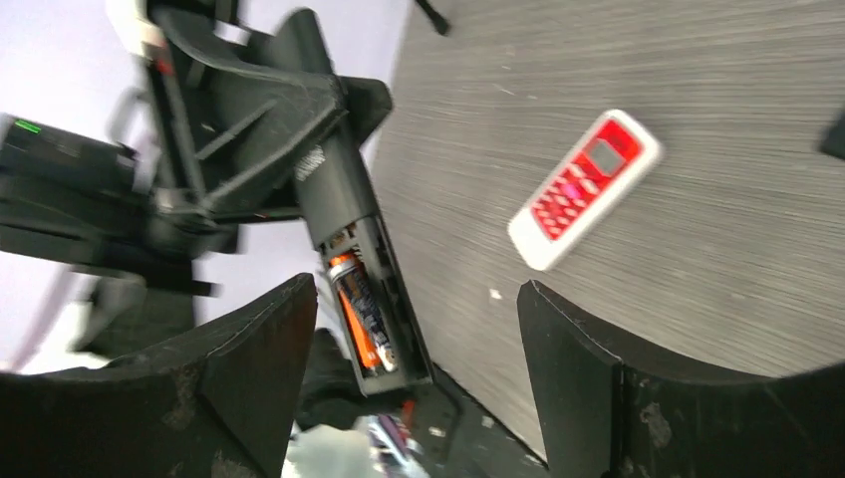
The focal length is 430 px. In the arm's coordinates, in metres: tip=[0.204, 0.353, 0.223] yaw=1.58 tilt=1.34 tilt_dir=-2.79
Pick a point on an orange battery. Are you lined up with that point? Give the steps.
Orange battery: pixel (371, 360)
Where the gripper would land, going straight down: (416, 289)
Error right in the picture ≈ -0.020 m
Error up in the picture ≈ -0.025 m
Picture right, in the arm's axes = (cos(yaw), sin(yaw)) = (cos(1.58), sin(1.58)) = (-0.009, 1.000)
Picture up, in the arm's axes = (-sin(yaw), cos(yaw)) = (-1.000, -0.009)
Move = error right · picture right + error up · picture up = -0.020 · (-0.009, 1.000) + (-0.025) · (-1.000, -0.009) = (0.025, -0.020) m
Target = tip + move = (0.204, 0.353) + (0.025, -0.020) = (0.229, 0.333) m
Distance to move = √(0.025² + (-0.020)²) = 0.032 m
Lined up (within 0.02 m)? 0.032 ≥ 0.02, so no
